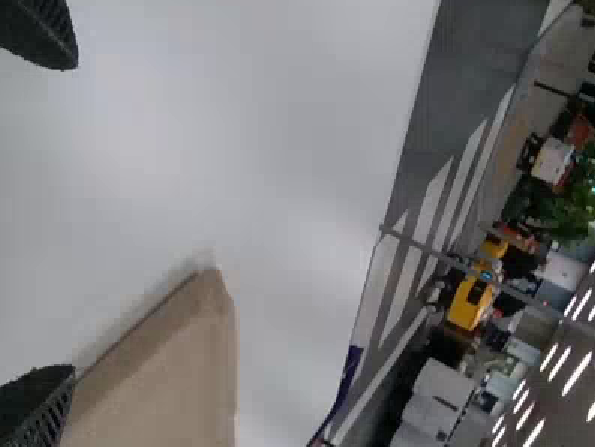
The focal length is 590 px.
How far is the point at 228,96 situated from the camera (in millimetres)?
355

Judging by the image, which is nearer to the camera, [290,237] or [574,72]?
[290,237]

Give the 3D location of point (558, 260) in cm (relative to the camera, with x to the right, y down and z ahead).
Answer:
(455.2, 64.0, 1014.8)

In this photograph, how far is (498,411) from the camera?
31.777ft

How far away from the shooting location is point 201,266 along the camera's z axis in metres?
0.423

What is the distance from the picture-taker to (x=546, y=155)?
8.772 metres

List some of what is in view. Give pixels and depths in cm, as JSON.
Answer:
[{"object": "towel", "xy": [161, 417], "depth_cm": 43.3}]

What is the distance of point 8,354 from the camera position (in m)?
0.295

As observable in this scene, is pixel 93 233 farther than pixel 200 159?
No

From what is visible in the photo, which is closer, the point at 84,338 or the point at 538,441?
the point at 84,338

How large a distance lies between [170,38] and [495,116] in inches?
238.73

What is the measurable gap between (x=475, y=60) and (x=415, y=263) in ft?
7.529

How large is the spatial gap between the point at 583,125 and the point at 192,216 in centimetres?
1054.3

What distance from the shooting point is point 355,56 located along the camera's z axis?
0.481m

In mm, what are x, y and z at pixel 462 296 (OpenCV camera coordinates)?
(2145, 944, 7616)

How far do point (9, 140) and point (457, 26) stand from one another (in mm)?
3738

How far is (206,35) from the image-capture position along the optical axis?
0.312 metres

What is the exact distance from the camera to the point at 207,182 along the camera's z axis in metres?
0.379
